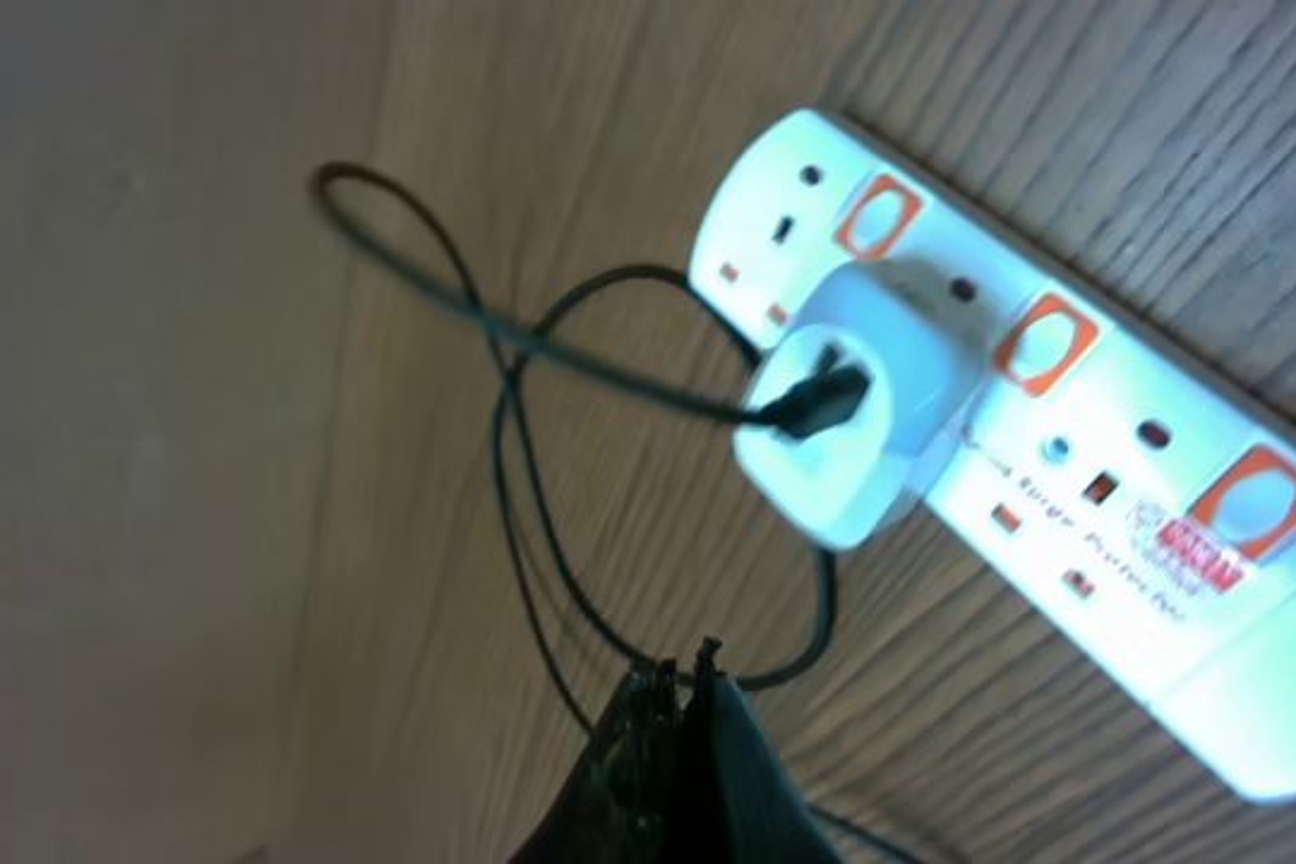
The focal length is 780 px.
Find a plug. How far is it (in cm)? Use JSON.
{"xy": [865, 380], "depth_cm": 18.0}
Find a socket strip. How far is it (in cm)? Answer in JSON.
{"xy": [1249, 584], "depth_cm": 16.7}
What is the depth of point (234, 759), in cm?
83.8
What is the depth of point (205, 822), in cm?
89.1
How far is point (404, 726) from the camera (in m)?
0.591
